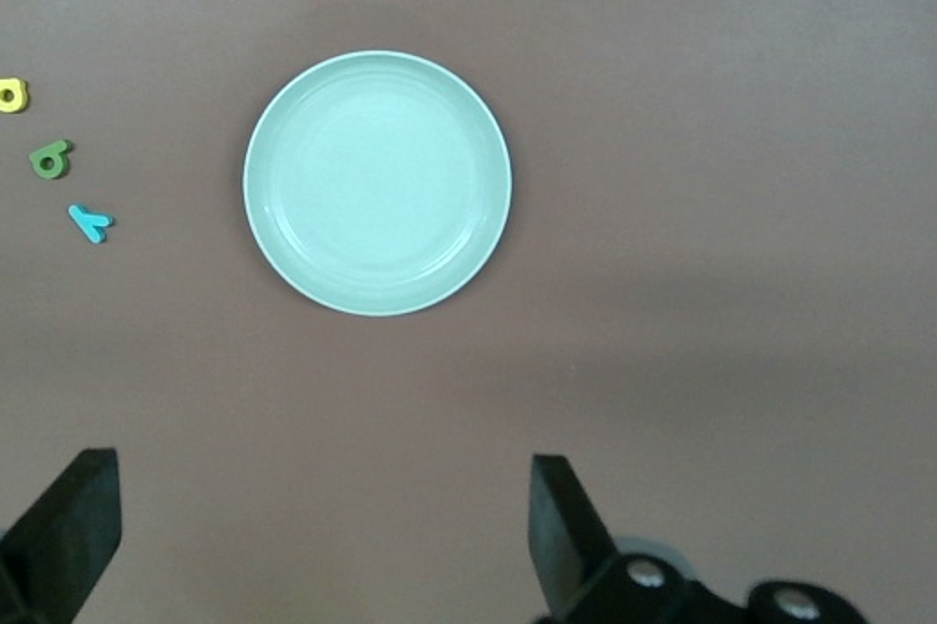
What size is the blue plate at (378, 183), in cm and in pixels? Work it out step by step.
Real span ≈ 19.8 cm
Edges: (245, 183), (511, 183)
Span in the image = 511 - 245 = 266 px
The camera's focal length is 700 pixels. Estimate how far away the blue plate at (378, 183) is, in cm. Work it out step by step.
Depth = focal length × real span / span in the image = 700 × 19.8 / 266 = 52.1 cm
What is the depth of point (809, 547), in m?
0.581
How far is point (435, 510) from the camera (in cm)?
58.6
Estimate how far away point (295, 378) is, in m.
0.571
